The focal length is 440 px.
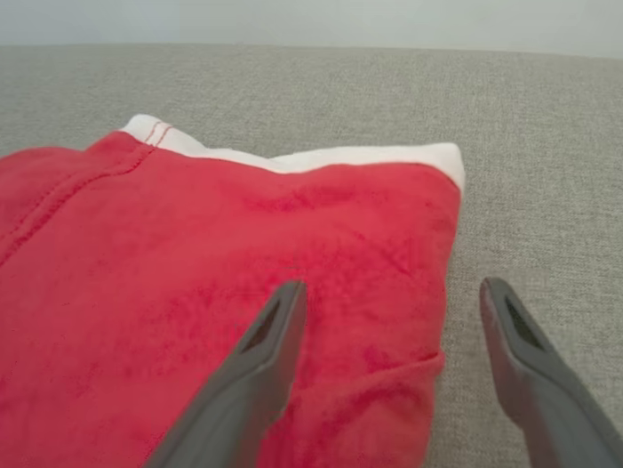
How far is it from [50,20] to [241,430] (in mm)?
589

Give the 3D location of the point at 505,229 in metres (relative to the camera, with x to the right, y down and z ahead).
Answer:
(0.075, -0.002, 0.160)

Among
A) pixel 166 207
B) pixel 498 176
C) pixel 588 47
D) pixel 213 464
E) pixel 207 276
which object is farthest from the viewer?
pixel 588 47

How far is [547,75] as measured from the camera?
23.6 centimetres

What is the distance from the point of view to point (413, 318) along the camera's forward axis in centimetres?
10.6

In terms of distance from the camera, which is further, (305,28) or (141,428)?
(305,28)

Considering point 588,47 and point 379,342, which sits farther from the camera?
point 588,47

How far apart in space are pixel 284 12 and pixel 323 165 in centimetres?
35.5

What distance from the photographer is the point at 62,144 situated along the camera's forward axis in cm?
23.9

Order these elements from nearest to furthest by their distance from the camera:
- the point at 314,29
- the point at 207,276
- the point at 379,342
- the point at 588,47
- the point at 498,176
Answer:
the point at 379,342 → the point at 207,276 → the point at 498,176 → the point at 588,47 → the point at 314,29

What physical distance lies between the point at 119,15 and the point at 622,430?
55.8cm

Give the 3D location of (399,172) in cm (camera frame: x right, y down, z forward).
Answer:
(2.6, -1.9, 13.1)

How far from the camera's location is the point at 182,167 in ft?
0.519

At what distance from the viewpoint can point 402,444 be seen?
0.093 m

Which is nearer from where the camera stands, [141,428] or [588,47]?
[141,428]

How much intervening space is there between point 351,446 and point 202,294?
5.5 cm

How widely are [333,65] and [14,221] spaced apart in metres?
0.195

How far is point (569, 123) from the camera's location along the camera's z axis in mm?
199

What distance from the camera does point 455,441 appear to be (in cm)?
11.7

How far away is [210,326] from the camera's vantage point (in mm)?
116

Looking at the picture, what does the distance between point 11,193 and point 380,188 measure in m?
0.110

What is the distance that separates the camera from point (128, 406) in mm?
108

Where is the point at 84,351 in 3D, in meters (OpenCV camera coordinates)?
(-0.055, 0.029, 0.119)
